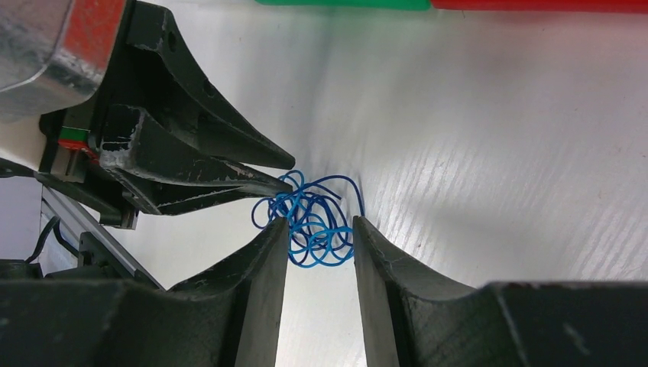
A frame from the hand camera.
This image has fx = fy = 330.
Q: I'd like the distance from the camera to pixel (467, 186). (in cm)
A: 17.3cm.
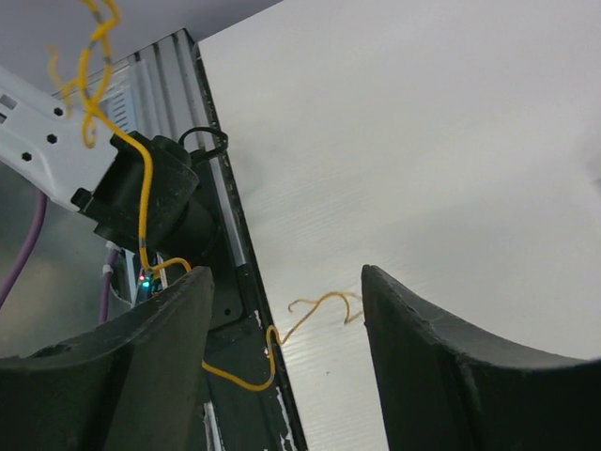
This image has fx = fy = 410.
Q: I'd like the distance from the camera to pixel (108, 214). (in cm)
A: 26.8cm.
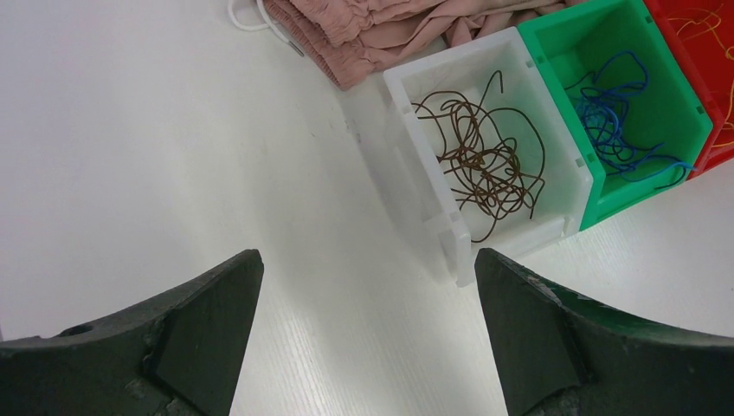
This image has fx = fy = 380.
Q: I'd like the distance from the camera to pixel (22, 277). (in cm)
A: 30.8cm.
